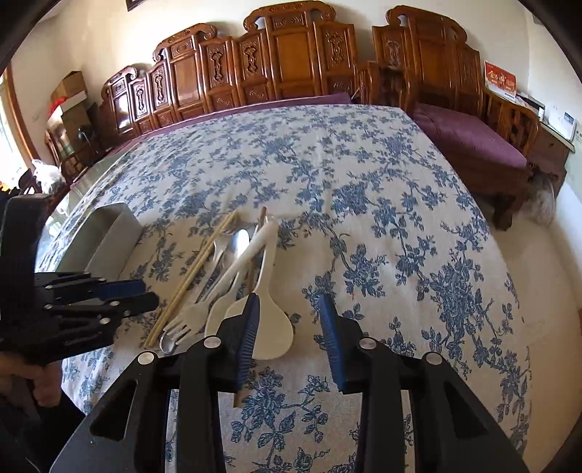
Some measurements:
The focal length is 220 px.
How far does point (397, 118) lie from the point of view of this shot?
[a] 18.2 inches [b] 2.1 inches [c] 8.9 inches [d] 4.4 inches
a
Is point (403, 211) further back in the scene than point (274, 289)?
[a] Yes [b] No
a
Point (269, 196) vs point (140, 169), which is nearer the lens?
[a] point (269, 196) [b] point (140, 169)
a
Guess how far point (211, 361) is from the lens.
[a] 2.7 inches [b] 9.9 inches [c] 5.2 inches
a
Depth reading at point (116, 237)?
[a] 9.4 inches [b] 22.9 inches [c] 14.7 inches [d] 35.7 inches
a
